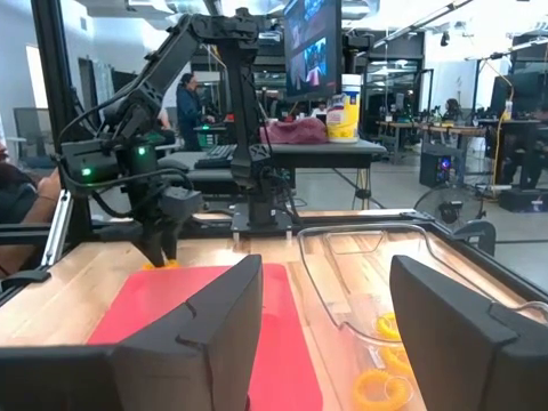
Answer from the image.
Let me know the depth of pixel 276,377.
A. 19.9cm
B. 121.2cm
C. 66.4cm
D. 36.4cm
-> D
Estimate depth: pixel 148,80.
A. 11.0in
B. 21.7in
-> B
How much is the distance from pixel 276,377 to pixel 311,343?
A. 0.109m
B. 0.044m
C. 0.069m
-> C
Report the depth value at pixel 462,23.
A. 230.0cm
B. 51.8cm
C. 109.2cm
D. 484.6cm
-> D
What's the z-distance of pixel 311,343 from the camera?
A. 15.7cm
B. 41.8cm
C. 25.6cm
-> B
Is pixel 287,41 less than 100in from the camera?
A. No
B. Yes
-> B
